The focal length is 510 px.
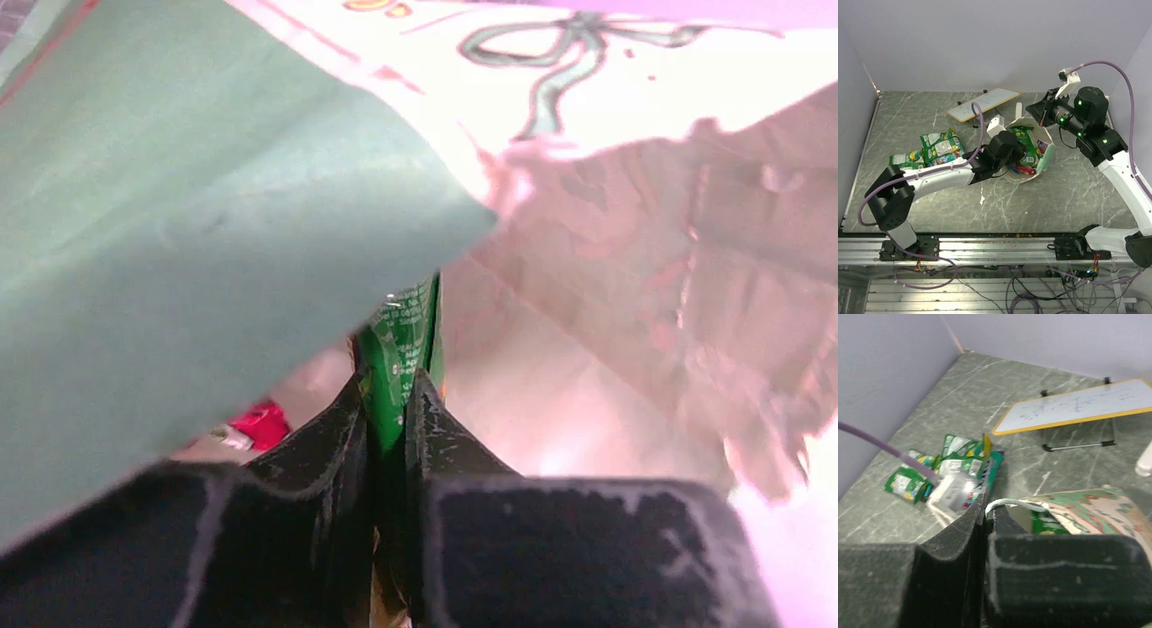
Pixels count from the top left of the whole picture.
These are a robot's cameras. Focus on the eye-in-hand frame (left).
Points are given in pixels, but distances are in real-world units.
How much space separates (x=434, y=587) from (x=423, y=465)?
0.049m

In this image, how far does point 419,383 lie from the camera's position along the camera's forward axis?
11.9 cm

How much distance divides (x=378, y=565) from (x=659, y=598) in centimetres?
9.3

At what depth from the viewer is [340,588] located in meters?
0.071

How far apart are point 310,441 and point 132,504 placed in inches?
2.28

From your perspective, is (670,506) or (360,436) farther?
(360,436)

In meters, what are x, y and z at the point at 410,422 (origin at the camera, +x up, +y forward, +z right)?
(-0.021, 0.101, -0.001)

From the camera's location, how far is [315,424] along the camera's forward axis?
99 mm

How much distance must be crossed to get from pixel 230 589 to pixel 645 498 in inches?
1.25

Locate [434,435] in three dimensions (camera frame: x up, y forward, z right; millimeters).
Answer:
(-21, 93, 3)

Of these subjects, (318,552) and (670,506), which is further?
(318,552)

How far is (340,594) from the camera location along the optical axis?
0.073m

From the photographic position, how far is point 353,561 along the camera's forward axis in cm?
8.2

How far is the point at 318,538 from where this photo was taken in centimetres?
5.5

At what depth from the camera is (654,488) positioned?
3.4cm

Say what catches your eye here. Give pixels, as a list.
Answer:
- green packet (405, 344)
- red packet (257, 424)

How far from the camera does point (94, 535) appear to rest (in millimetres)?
32

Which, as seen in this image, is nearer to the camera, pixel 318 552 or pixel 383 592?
pixel 318 552
